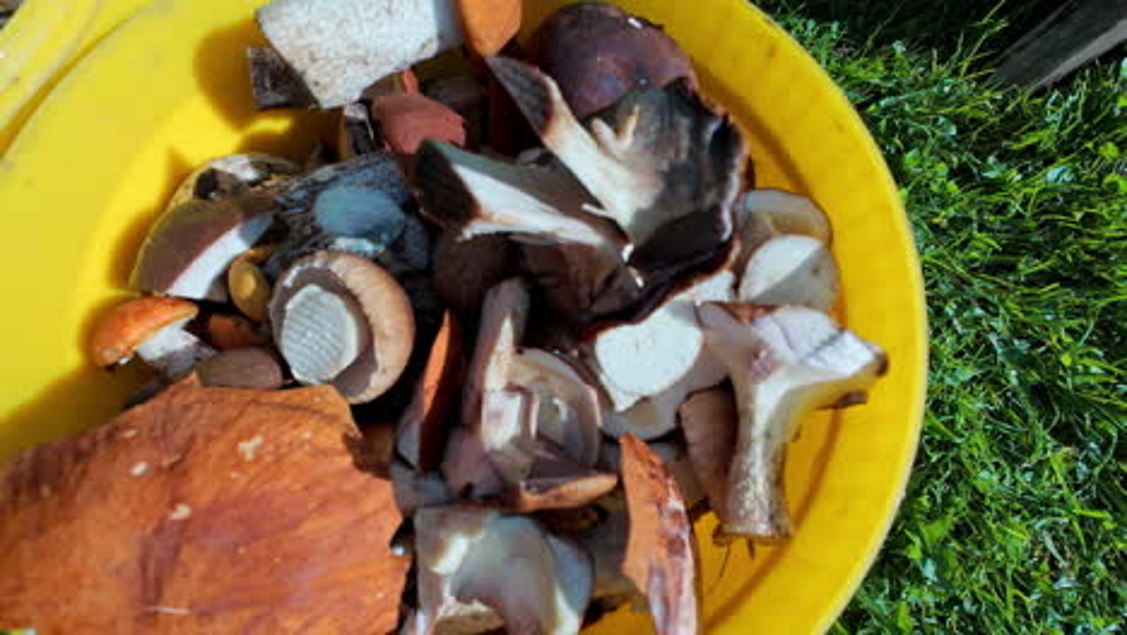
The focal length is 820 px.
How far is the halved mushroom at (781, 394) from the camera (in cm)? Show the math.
Edges: (782, 307), (782, 537)
Physical size: about 8.1 cm
Apparent size = 537 - 307 = 230 px
Distance = focal length * physical size / apparent size = 820 * 8.1 / 230 = 28.9 cm
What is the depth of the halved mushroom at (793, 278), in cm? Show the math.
Edges: (739, 278), (837, 278)
Physical size: about 3.8 cm
Apparent size = 837 - 739 = 98 px
Distance = focal length * physical size / apparent size = 820 * 3.8 / 98 = 31.8 cm
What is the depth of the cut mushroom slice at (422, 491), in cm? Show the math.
Edges: (394, 496), (454, 496)
Physical size: about 2.2 cm
Apparent size = 454 - 394 = 60 px
Distance = focal length * physical size / apparent size = 820 * 2.2 / 60 = 30.1 cm
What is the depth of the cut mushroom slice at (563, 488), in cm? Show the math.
Edges: (507, 498), (619, 482)
Physical size: about 3.7 cm
Apparent size = sqrt((619 - 507)^2 + (498 - 482)^2) = 113 px
Distance = focal length * physical size / apparent size = 820 * 3.7 / 113 = 26.8 cm
